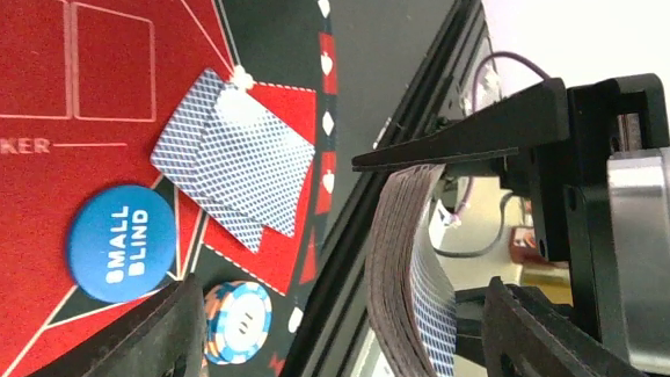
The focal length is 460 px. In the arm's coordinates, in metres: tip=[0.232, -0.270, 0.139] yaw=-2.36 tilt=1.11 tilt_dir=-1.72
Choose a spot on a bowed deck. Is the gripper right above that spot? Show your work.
Bowed deck: at (410, 274)
Going straight down, the gripper lands at: (45, 262)
Error right in the image ≈ 0.030 m
Error up in the image ≈ 0.004 m
Image right, in the arm's axes = (cos(yaw), sin(yaw)) = (cos(-2.36), sin(-2.36)) = (-0.710, -0.704)
Image up, in the arm's axes = (-sin(yaw), cos(yaw)) = (0.704, -0.710)
Move = error right × image right + error up × image up = 0.030 × (-0.710, -0.704) + 0.004 × (0.704, -0.710) = (-0.018, -0.024) m
Target = tip + move = (0.232, -0.270) + (-0.018, -0.024) = (0.214, -0.294) m
Length of the move = √((-0.018)² + (-0.024)²) = 0.030 m
Lined up (within 0.02 m)? 0.030 ≥ 0.02, so no
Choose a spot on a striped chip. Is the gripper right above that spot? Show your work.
Striped chip: at (237, 320)
Going straight down, the gripper lands at: (45, 262)
Error right in the image ≈ 0.087 m
Error up in the image ≈ -0.036 m
Image right, in the arm's axes = (cos(yaw), sin(yaw)) = (cos(-2.36), sin(-2.36)) = (-0.710, -0.704)
Image up, in the arm's axes = (-sin(yaw), cos(yaw)) = (0.704, -0.710)
Move = error right × image right + error up × image up = 0.087 × (-0.710, -0.704) + (-0.036) × (0.704, -0.710) = (-0.087, -0.036) m
Target = tip + move = (0.232, -0.270) + (-0.087, -0.036) = (0.145, -0.306) m
Length of the move = √((-0.087)² + (-0.036)²) = 0.094 m
Lined up (within 0.02 m)? 0.094 ≥ 0.02, so no
